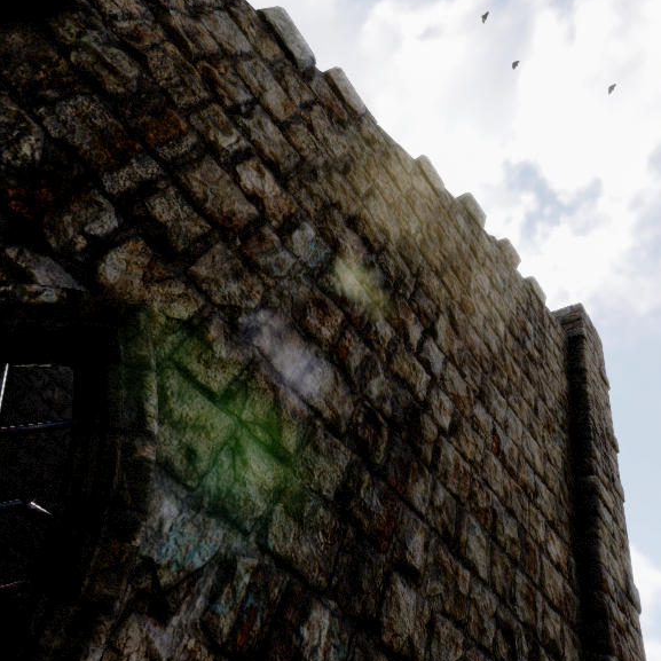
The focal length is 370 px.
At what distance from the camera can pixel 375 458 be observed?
310 centimetres

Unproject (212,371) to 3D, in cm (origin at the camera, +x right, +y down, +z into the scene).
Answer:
(-75, 26, 233)

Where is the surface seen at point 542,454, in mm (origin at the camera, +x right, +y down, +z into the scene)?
(3151, 1829, 5542)

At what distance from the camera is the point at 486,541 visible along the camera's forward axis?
3862 millimetres

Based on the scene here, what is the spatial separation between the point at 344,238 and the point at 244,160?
120 centimetres

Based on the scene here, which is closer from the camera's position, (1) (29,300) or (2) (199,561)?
(1) (29,300)

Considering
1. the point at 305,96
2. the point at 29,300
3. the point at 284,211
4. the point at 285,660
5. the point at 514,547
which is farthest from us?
the point at 514,547

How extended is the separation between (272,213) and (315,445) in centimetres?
190

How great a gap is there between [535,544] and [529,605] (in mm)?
714

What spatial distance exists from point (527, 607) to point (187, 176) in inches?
208

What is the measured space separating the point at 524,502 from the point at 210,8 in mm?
6360

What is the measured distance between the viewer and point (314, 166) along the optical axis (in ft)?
12.0

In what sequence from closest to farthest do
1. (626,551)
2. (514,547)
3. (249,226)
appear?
(249,226)
(514,547)
(626,551)

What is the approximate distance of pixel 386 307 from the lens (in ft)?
12.7

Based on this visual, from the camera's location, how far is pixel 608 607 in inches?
189

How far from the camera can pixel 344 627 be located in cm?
244

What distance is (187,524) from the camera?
1.99 m

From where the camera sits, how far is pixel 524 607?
397 centimetres

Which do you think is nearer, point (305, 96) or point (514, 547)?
point (305, 96)

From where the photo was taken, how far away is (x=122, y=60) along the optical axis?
2444mm

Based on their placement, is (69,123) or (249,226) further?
(249,226)

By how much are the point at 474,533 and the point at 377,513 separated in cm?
149

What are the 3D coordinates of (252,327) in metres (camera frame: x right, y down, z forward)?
(-0.56, -0.03, 2.63)
